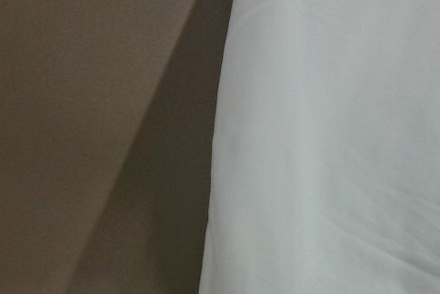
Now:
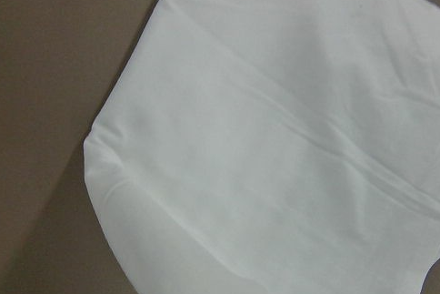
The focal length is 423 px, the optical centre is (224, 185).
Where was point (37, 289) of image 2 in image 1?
out of view
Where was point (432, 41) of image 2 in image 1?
out of view
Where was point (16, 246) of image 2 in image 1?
out of view
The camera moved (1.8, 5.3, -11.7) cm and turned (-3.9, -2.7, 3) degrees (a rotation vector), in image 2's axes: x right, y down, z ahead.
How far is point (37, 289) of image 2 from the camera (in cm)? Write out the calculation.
Same point in image 1: out of view, so can't triangulate
Depth by eye ≈ 30.0 cm
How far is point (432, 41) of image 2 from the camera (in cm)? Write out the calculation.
Same point in image 1: out of view, so can't triangulate
Depth by eye ≈ 39.1 cm
